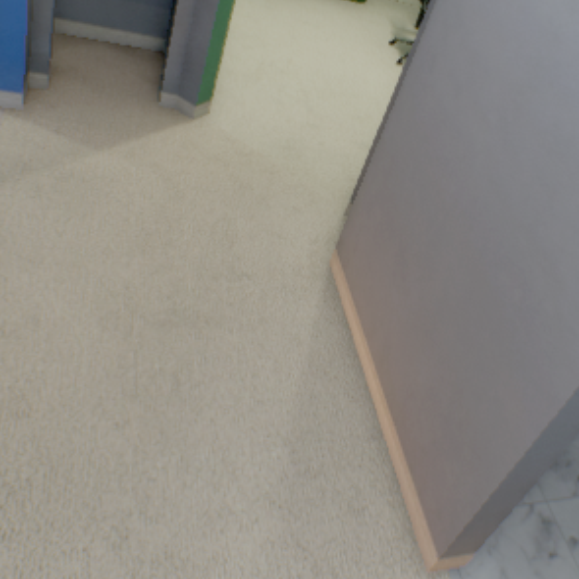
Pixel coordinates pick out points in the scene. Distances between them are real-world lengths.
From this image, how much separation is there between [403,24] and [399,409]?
4.03 metres

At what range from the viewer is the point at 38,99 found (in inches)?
114

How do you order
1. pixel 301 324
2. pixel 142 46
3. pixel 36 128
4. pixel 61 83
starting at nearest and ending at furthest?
pixel 301 324, pixel 36 128, pixel 61 83, pixel 142 46

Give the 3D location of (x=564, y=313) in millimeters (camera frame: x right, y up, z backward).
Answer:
(592, -48, -1297)

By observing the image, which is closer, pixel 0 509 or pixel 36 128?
pixel 0 509

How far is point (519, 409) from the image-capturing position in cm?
145

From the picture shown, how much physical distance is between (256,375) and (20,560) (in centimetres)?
77

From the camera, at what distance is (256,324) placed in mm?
2288

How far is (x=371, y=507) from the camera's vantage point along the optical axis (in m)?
1.92

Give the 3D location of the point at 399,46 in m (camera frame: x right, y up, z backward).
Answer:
(0.87, 1.91, -4.61)

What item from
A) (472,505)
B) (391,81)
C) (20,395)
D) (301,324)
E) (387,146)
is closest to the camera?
(472,505)

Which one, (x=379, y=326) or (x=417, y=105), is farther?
(x=379, y=326)

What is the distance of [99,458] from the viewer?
6.06 feet

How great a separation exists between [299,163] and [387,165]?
1.01m

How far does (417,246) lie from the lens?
1913 millimetres

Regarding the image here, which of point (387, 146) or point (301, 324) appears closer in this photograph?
point (387, 146)

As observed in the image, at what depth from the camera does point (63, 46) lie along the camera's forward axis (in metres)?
3.26

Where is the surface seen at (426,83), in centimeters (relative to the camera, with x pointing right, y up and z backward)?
(44, 65, -187)

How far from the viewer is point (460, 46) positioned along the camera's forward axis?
1688 millimetres

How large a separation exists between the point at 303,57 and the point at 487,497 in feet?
10.4

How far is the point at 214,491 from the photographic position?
6.08ft

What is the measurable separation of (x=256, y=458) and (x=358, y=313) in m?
0.64

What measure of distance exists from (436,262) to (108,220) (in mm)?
1293
